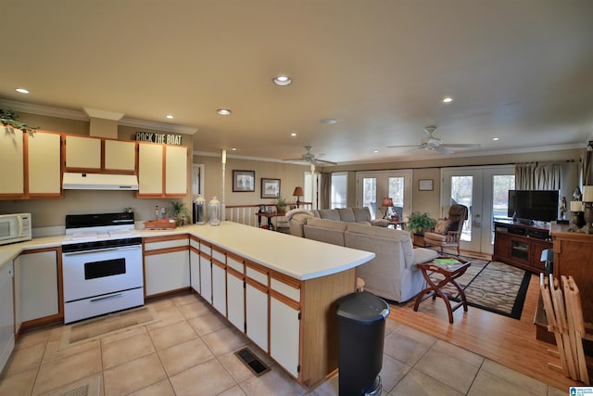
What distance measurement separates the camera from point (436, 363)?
2.29m

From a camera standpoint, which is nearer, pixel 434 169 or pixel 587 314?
pixel 587 314

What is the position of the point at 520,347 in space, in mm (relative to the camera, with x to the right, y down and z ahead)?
(2225, 1483, 2533)

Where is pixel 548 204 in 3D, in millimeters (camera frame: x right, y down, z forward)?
(4854, 125, 4898)

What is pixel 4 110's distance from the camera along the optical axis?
2775 mm

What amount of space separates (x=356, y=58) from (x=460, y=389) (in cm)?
267

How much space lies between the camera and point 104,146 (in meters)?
3.27

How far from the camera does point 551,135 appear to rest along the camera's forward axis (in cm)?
444

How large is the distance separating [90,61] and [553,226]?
16.3 feet

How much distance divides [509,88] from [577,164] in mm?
4380

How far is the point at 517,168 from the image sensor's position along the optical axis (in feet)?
18.4

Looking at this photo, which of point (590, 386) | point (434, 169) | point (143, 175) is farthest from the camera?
point (434, 169)

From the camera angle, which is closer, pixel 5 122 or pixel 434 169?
pixel 5 122

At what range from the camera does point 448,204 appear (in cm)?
685

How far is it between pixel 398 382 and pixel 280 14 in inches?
108

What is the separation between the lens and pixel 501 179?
19.7ft

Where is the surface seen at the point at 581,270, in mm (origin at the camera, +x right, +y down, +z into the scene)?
(2695, 684, 2410)

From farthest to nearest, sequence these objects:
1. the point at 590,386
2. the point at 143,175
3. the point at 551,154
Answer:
the point at 551,154
the point at 143,175
the point at 590,386

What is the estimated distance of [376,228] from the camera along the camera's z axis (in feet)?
11.7

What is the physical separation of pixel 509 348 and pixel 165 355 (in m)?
3.32

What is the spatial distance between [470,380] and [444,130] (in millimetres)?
3471

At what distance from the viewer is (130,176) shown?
11.3 feet
